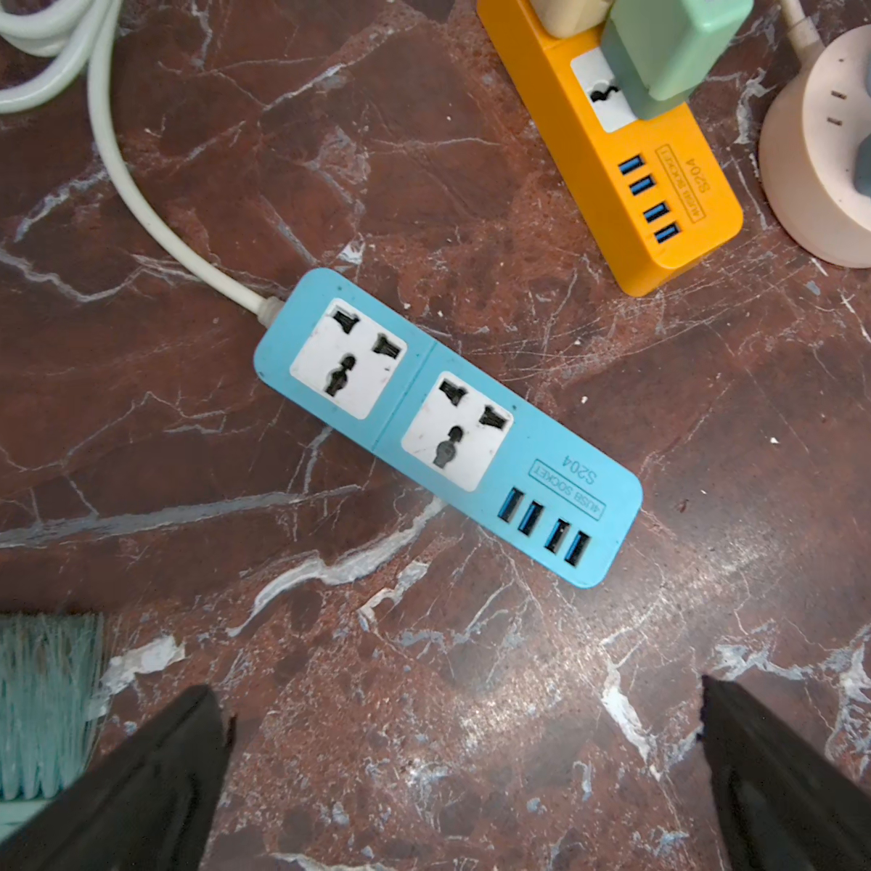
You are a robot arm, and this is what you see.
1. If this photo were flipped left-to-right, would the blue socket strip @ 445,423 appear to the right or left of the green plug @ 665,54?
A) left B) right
B
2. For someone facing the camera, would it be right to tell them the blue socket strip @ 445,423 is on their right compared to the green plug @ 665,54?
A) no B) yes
B
